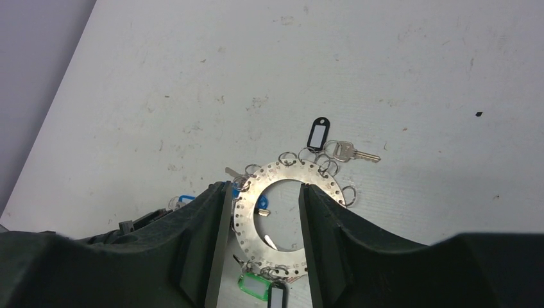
<question>Along the gripper's pointing direction, would the black-tagged key seen at x=317, y=135 lie beyond a 10 centimeters advance? Write 1 for yes and 0 for no.</question>
<answer>1</answer>
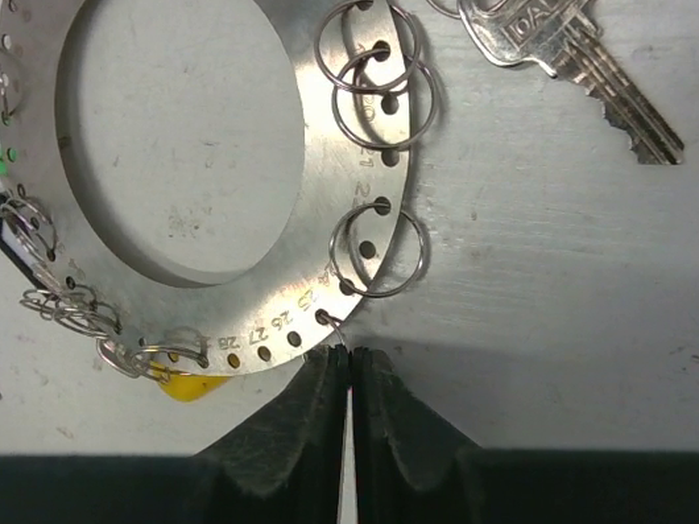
<question>Along the gripper's pointing direction, would the silver key seen at x=565, y=32 lie beyond a 4.7 centimeters advance? Write 1 for yes and 0 for no.</question>
<answer>0</answer>
